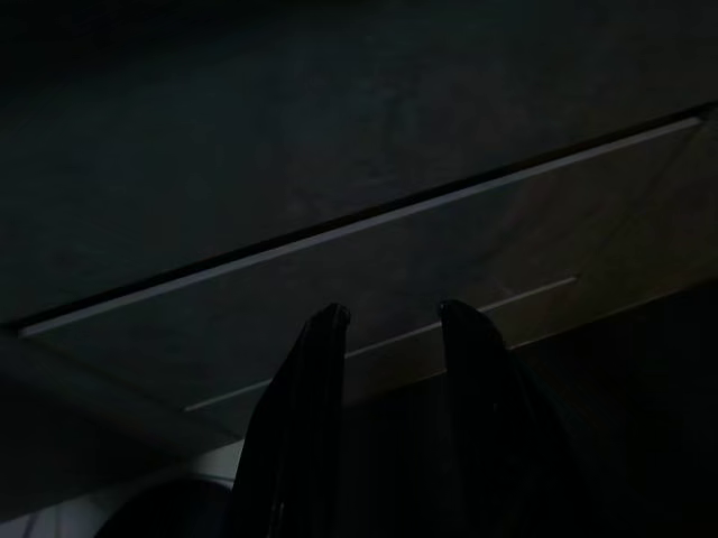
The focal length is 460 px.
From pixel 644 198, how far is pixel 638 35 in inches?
8.28

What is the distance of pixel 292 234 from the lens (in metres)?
0.299

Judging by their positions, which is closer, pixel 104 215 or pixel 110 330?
pixel 104 215

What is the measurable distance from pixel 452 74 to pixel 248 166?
0.114 meters

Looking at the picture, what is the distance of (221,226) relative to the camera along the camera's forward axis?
10.54 inches

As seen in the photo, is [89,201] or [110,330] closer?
[89,201]

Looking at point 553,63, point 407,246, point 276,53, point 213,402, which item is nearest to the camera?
point 276,53

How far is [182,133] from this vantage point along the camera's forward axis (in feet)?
0.672

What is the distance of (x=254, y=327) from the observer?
0.383 meters

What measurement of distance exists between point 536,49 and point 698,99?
173 mm

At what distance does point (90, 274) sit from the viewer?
0.264 meters

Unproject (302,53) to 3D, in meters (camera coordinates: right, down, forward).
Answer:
(-0.025, -0.089, 0.192)

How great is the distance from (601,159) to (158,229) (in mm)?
312

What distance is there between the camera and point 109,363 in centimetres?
35.7

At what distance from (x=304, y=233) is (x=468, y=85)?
13.4 cm

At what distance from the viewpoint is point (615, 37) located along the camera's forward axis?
0.817 feet

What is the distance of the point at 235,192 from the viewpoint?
0.247 metres

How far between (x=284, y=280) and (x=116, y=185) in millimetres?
144

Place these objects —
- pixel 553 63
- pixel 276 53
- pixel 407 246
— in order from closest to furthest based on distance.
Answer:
1. pixel 276 53
2. pixel 553 63
3. pixel 407 246

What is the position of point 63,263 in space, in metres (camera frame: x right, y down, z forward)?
(-0.163, 0.000, 0.249)

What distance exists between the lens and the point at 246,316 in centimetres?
36.2

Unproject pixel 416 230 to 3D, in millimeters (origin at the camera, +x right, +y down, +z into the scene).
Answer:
(41, -25, 341)

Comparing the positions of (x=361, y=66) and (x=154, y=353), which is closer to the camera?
(x=361, y=66)
